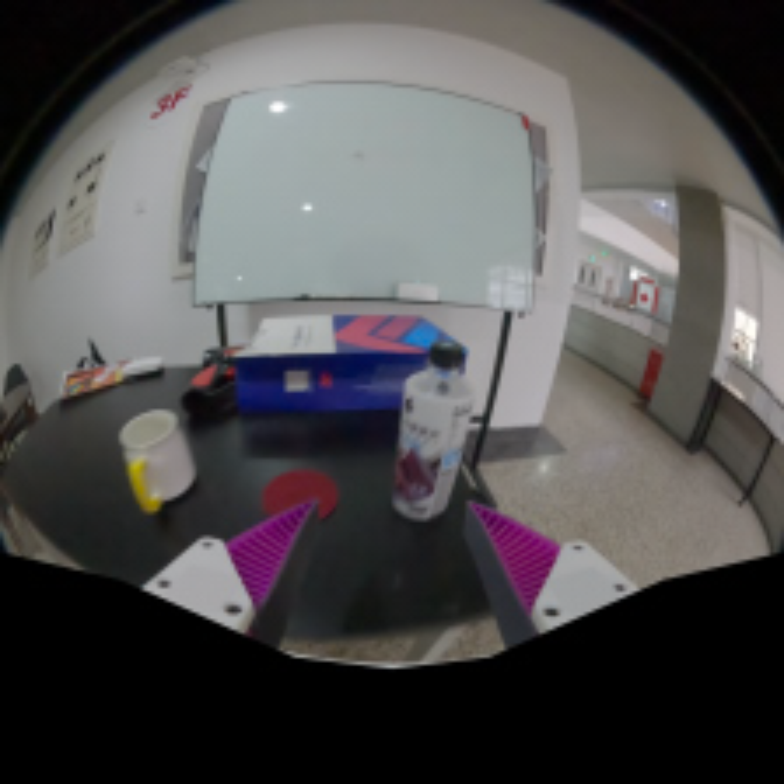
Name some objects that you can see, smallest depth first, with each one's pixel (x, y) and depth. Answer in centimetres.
white mug: [155, 449], 25.4 cm
clear plastic bottle: [435, 414], 26.4 cm
red round coaster: [285, 491], 33.7 cm
black red object: [211, 393], 46.7 cm
blue cardboard box: [348, 362], 51.1 cm
whiteboard: [313, 190], 80.0 cm

